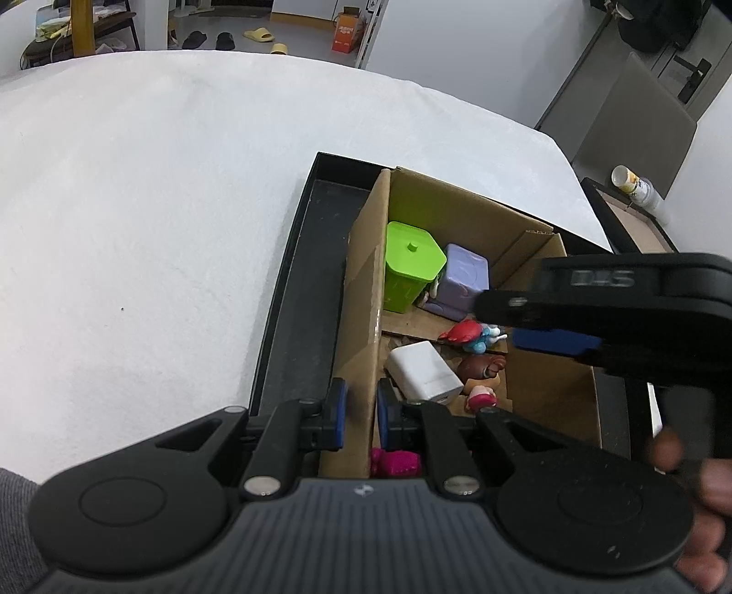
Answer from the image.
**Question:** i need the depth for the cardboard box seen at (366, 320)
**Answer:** roughly 15.3 cm

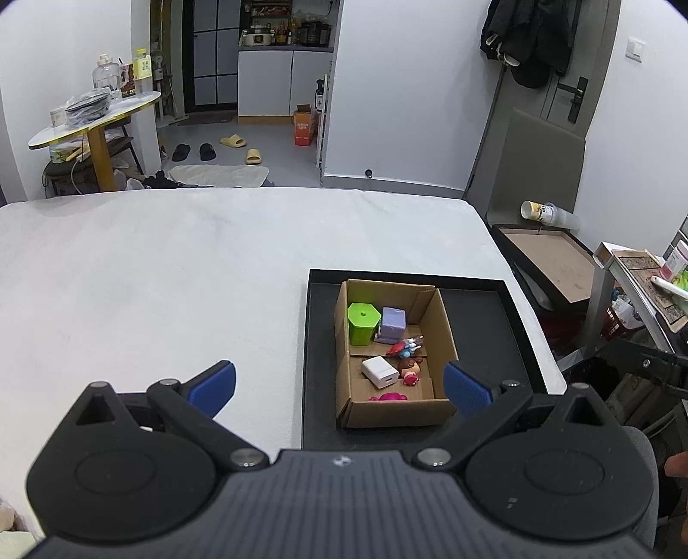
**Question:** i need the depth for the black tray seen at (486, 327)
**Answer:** roughly 53.4 cm

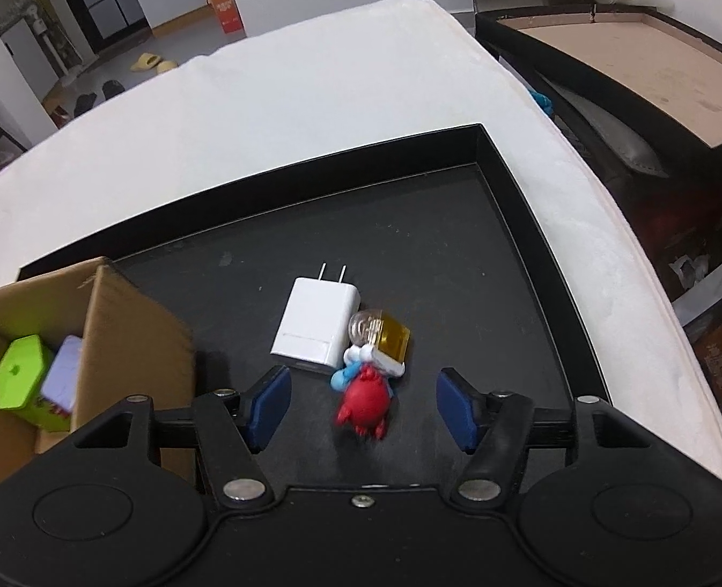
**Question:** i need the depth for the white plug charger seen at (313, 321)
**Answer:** roughly 19.2 cm

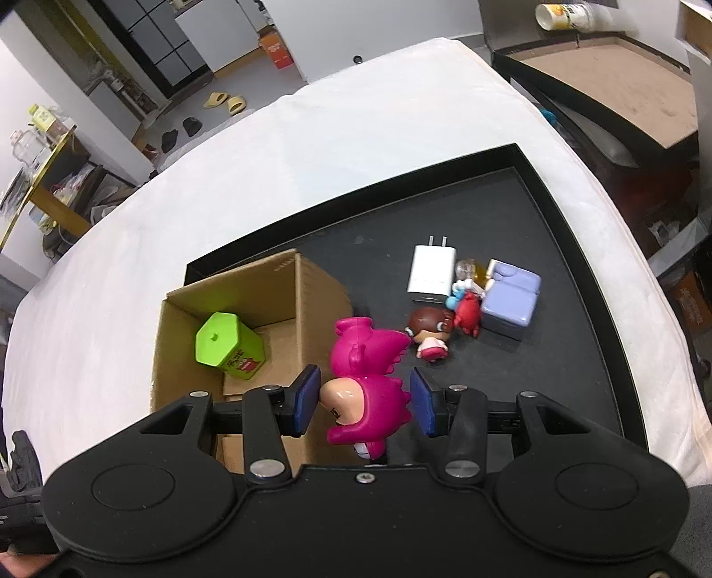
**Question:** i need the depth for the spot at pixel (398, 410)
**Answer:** roughly 11.9 cm

